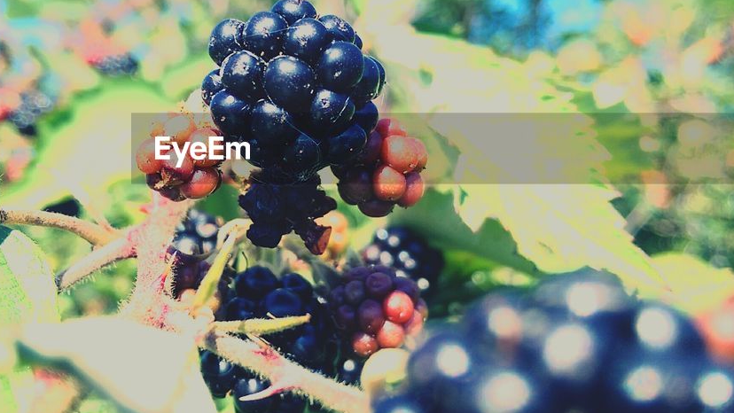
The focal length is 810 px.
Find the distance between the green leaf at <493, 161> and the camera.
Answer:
In this image, the depth of the green leaf at <493, 161> is roughly 0.118 metres.
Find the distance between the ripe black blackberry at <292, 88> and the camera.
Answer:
In this image, the depth of the ripe black blackberry at <292, 88> is roughly 0.096 metres.
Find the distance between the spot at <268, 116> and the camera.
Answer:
In this image, the depth of the spot at <268, 116> is roughly 0.095 metres.
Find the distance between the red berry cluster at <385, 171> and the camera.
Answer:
In this image, the depth of the red berry cluster at <385, 171> is roughly 0.100 metres.
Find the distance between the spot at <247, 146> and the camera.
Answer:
In this image, the depth of the spot at <247, 146> is roughly 0.098 metres.
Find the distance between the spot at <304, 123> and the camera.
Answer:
In this image, the depth of the spot at <304, 123> is roughly 0.096 metres.
